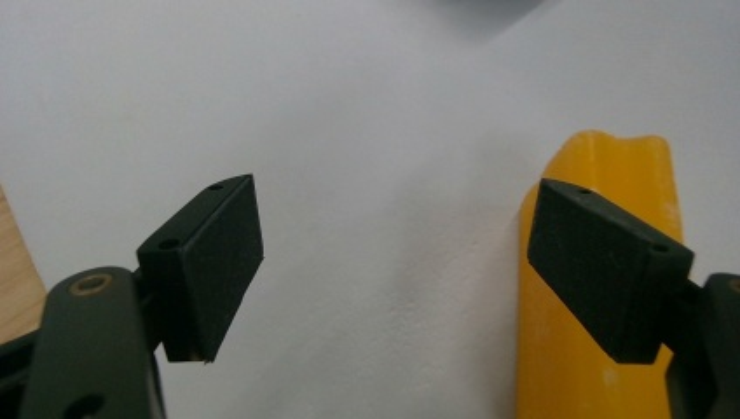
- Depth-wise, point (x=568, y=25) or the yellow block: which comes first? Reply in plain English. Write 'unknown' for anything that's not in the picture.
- The yellow block, by the look of it.
